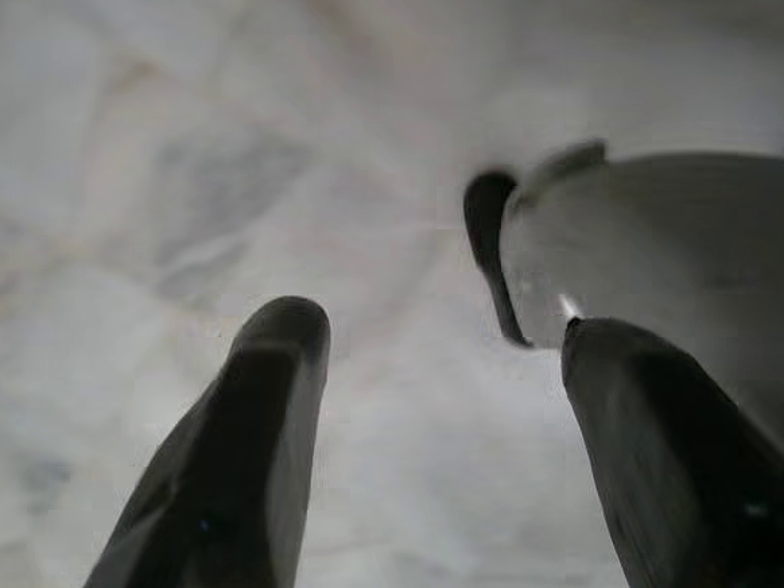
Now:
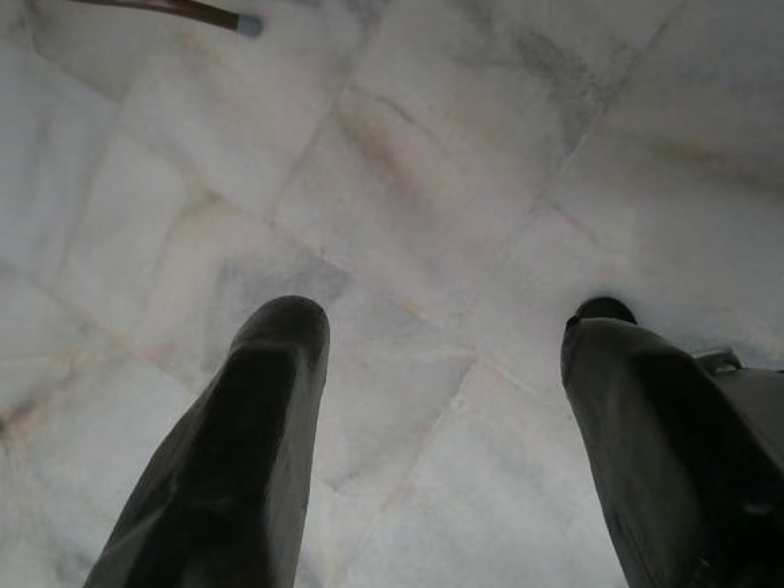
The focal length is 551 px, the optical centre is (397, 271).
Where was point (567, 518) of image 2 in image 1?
[543, 379]
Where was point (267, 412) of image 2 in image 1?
on the gripper
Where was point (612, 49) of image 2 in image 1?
out of view
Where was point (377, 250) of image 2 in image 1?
[337, 119]
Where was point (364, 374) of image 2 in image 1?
[332, 254]
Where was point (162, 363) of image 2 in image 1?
[108, 261]
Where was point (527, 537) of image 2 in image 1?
[505, 400]
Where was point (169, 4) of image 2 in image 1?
out of view
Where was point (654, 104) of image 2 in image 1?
out of view
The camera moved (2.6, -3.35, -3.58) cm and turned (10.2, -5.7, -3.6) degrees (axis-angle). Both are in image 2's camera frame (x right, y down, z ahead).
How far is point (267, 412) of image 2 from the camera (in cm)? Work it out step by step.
Same point in image 1: it moves with the camera, so can't triangulate
Depth by eye ≈ 6.4 cm
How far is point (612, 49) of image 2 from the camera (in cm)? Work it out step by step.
Same point in image 1: out of view, so can't triangulate
Depth by eye ≈ 60.1 cm
